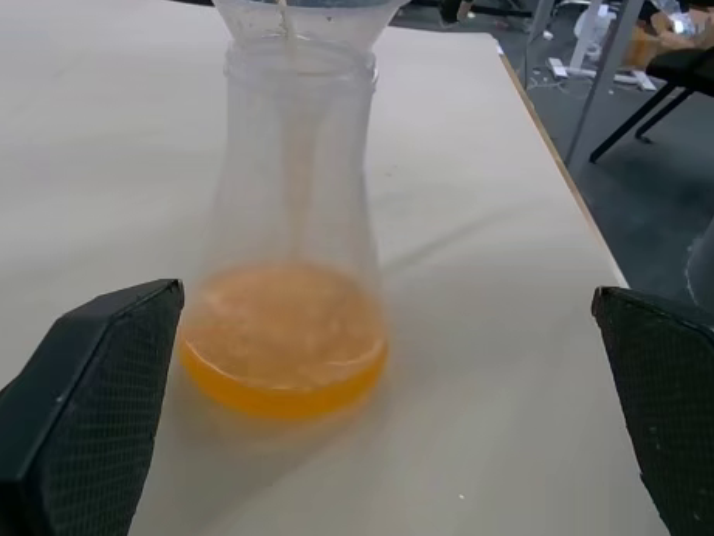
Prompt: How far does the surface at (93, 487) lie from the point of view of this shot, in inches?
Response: roughly 3 inches

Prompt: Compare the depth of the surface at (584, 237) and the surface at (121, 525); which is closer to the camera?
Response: the surface at (121, 525)

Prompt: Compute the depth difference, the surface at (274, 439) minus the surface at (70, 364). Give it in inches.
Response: roughly 6 inches

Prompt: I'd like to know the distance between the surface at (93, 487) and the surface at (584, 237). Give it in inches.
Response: roughly 13 inches

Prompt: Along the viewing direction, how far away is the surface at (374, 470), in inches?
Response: roughly 8 inches

